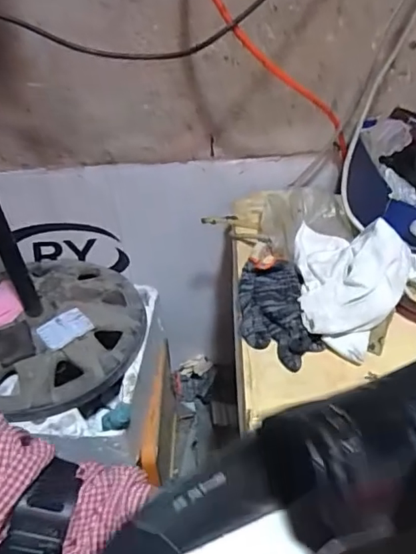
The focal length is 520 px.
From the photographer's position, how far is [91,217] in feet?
2.86

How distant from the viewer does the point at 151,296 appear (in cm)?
86.4

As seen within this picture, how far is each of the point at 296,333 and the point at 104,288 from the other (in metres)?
0.38

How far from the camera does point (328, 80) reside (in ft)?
2.38

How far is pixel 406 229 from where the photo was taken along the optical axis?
1.993 feet

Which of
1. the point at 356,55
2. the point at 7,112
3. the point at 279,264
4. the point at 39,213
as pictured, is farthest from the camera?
the point at 39,213

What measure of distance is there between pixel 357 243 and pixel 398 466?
41.0 centimetres

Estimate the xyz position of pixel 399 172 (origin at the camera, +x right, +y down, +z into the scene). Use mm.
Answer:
(250, -134, 668)

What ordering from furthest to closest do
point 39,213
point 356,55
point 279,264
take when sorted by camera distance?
point 39,213, point 356,55, point 279,264

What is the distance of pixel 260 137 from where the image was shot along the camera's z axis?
2.621 ft

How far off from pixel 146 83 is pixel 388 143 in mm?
330

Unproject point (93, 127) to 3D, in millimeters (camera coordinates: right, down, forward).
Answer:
(-163, -215, 787)

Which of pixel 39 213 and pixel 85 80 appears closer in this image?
pixel 85 80

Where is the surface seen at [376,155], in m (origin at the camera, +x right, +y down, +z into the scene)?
(0.225, -0.160, 0.683)

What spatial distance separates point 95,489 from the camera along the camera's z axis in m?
0.35

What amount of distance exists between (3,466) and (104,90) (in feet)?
1.79

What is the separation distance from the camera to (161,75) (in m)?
0.71

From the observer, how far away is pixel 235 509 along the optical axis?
28.7 centimetres

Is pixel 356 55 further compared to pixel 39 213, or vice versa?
pixel 39 213

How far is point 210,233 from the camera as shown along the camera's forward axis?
0.88 meters

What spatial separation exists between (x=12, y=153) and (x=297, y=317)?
0.52m

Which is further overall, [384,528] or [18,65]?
[18,65]

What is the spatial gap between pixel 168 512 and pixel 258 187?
0.62 metres
